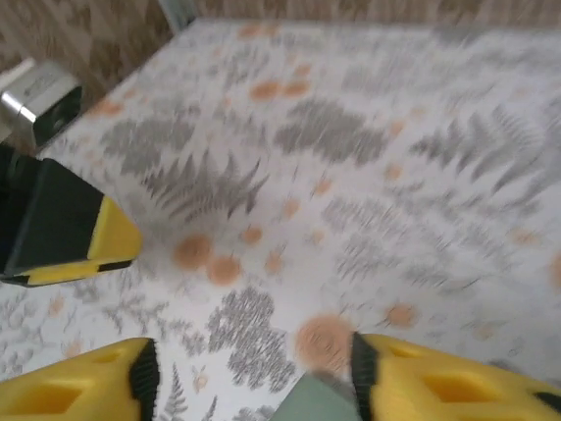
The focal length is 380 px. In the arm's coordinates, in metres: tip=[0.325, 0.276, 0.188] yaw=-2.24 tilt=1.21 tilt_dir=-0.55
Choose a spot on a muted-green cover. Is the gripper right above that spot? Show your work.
Muted-green cover: pixel (316, 413)
Where the gripper would land: below the picture
Error right in the picture ≈ -0.012 m
Error up in the picture ≈ 0.028 m
Picture right, in the arm's axes = (cos(yaw), sin(yaw)) = (cos(-2.24), sin(-2.24)) = (-0.620, -0.784)
Picture up, in the arm's axes = (-sin(yaw), cos(yaw)) = (0.784, -0.620)
Move = error right × picture right + error up × picture up = -0.012 × (-0.620, -0.784) + 0.028 × (0.784, -0.620) = (0.029, -0.008) m
Target = tip + move = (0.325, 0.276) + (0.029, -0.008) = (0.354, 0.268) m
Length of the move = √(0.029² + (-0.008)²) = 0.030 m
Lined up (within 0.02 m)? 0.030 ≥ 0.02, so no
